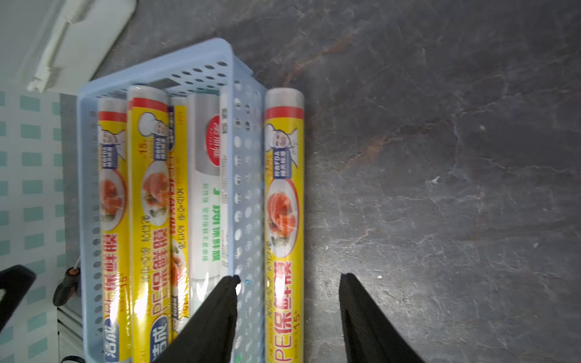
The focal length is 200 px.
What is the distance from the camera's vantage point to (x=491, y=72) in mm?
155

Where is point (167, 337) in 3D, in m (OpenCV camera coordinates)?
(-0.143, 0.181, 0.246)

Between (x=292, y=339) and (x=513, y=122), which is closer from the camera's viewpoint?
(x=513, y=122)

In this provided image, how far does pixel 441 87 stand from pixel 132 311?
0.380 m

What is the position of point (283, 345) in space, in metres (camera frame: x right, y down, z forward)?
(-0.002, 0.152, 0.195)

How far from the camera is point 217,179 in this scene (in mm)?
226

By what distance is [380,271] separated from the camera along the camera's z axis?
19.1 centimetres

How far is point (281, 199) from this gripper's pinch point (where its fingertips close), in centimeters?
10.0

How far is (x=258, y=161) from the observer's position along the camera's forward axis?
20.2cm

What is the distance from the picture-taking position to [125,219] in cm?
25.1

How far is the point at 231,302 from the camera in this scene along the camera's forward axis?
87 millimetres

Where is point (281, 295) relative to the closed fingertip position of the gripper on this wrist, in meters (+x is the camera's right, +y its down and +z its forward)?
(-0.005, 0.055, 0.099)

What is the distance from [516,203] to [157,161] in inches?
12.94

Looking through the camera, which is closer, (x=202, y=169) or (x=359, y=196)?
(x=359, y=196)

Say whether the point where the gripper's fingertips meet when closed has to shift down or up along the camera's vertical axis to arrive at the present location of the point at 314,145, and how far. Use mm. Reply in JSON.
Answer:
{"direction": "up", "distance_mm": 82}

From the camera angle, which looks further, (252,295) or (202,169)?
(202,169)

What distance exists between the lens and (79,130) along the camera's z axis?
26.6cm

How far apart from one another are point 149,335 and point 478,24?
1.380 feet

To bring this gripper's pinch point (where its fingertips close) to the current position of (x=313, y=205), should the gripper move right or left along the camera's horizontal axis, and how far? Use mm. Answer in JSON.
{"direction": "right", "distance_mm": 29}

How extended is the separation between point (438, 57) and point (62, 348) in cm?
89.6

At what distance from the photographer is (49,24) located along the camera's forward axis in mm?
304

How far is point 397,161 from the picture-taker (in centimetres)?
18.3

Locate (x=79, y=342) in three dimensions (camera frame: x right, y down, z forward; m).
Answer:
(-0.464, 0.350, 0.457)

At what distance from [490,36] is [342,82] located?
11.2 cm

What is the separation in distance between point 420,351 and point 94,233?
15.77 inches
